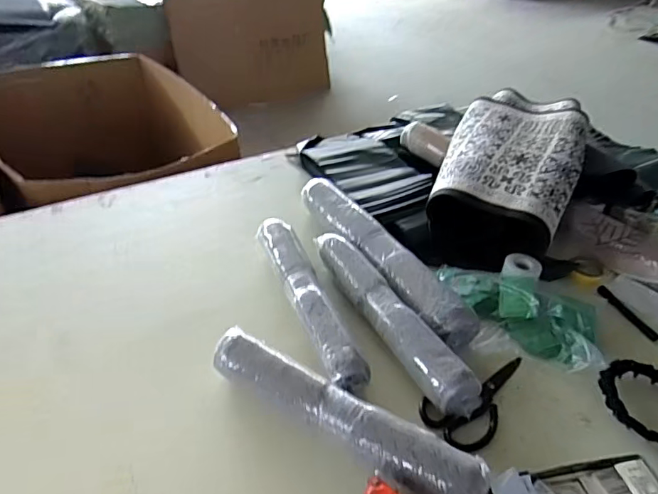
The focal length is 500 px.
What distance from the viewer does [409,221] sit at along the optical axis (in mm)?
1010

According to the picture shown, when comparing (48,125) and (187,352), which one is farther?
(48,125)

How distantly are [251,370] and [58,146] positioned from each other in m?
1.495

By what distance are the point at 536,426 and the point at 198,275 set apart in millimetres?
627

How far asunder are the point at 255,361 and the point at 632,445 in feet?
1.737

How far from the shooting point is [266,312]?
2.920 ft

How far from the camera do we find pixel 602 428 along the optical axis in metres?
0.717

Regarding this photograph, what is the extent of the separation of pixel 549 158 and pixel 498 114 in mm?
199

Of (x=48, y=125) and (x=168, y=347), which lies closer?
(x=168, y=347)

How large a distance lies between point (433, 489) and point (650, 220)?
0.732 meters

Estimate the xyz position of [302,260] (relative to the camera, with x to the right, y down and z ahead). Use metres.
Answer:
(-0.046, 0.024, 0.886)

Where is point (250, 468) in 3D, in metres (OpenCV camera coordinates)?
(-0.100, 0.283, 0.643)

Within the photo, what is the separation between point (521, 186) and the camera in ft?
3.087

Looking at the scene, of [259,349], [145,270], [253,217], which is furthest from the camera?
[253,217]

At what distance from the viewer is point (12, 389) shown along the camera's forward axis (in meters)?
0.741

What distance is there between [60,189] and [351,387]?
0.828 meters

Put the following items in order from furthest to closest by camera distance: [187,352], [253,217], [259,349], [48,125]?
[48,125] → [253,217] → [187,352] → [259,349]

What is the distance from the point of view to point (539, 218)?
0.886 meters

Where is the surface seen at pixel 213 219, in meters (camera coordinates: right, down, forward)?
(-0.248, -0.058, 1.077)

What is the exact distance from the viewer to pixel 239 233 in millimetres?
1046

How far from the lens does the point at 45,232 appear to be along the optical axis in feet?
3.285

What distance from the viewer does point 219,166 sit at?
122.3 cm

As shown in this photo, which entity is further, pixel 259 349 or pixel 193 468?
pixel 259 349
